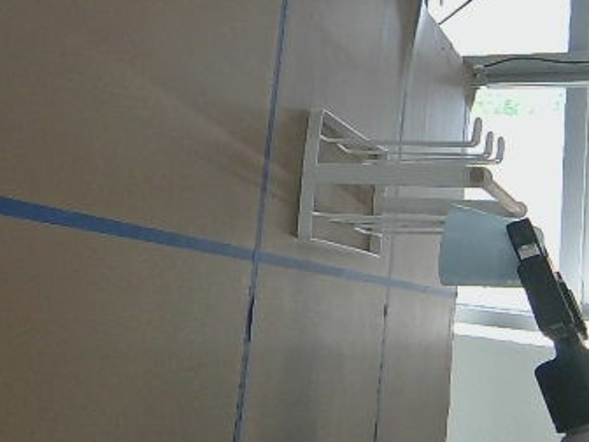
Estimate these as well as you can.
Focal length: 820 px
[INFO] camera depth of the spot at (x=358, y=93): 95.3 cm
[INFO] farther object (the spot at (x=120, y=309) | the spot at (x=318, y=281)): The spot at (x=318, y=281)
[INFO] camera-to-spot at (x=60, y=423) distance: 49.4 cm
